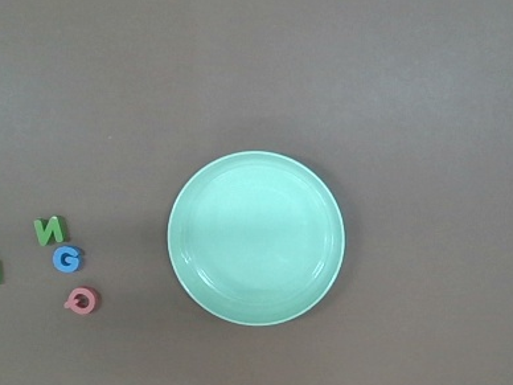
Please work out how wide the plate @ (x=255, y=224) is. Use cm.
=> 19.7
How far does the plate @ (x=255, y=224) lie from the point of view of this shot? Use cm.
=> 59.1
